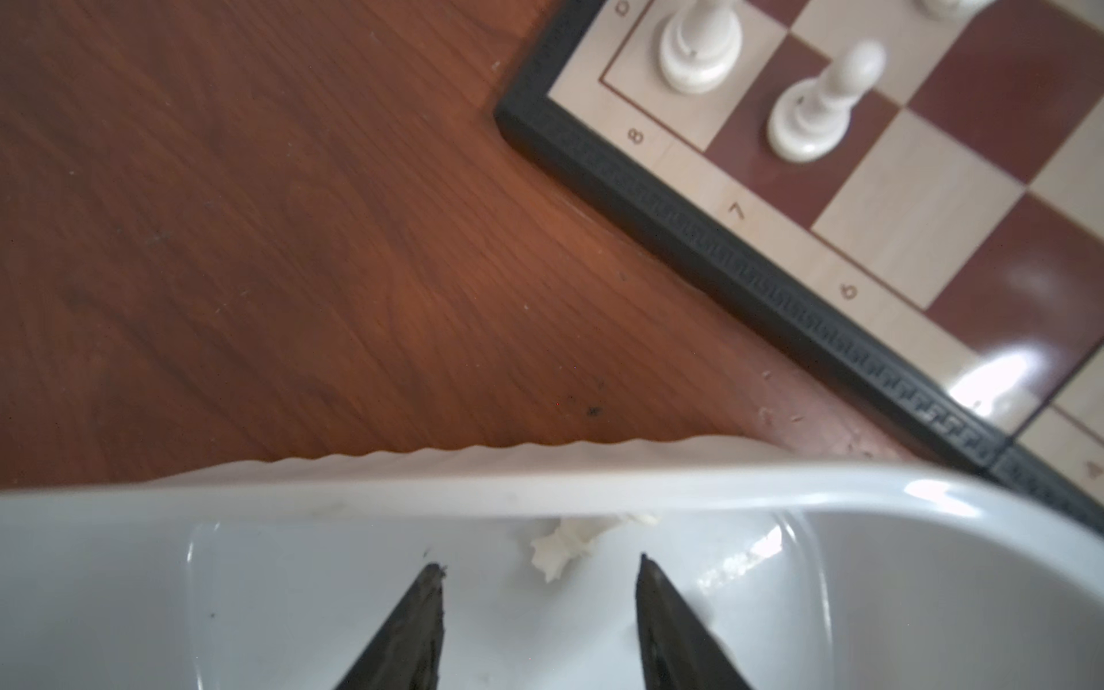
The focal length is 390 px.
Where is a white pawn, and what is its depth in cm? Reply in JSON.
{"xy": [703, 34], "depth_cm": 8.7}
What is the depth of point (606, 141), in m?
0.100
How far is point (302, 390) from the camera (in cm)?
13.6
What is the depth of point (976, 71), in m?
0.086
